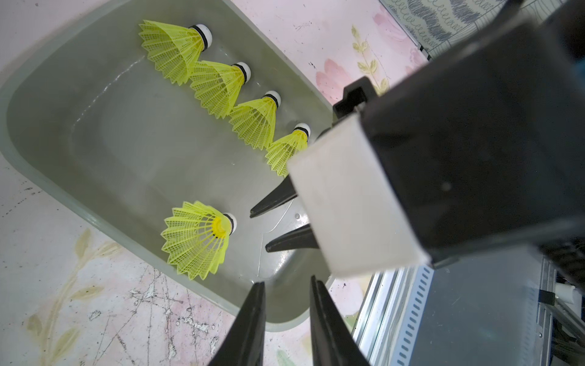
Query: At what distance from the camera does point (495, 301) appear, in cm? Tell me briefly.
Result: Measured from the camera, point (495, 301) is 46.4 centimeters away.
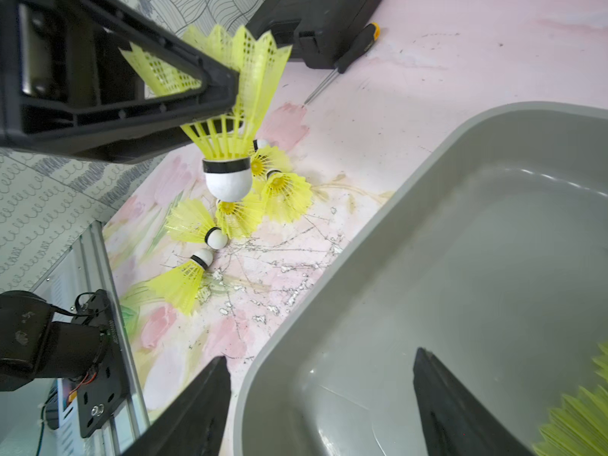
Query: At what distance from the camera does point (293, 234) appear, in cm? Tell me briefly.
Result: Measured from the camera, point (293, 234) is 32.6 centimeters away.
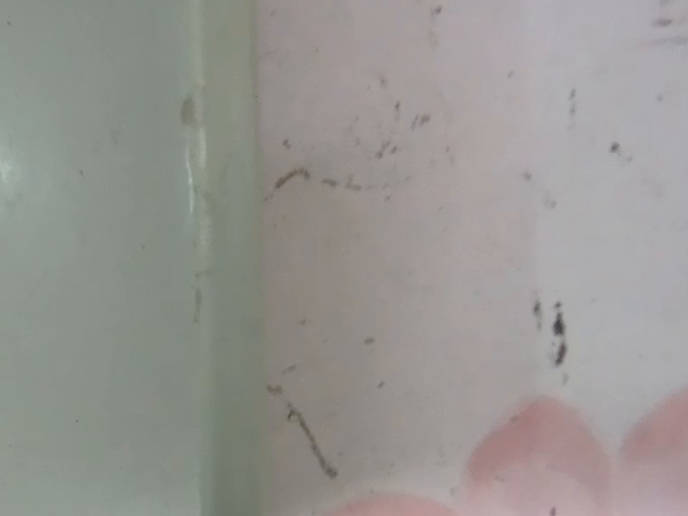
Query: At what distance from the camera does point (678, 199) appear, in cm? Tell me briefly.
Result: Measured from the camera, point (678, 199) is 14.5 centimeters away.
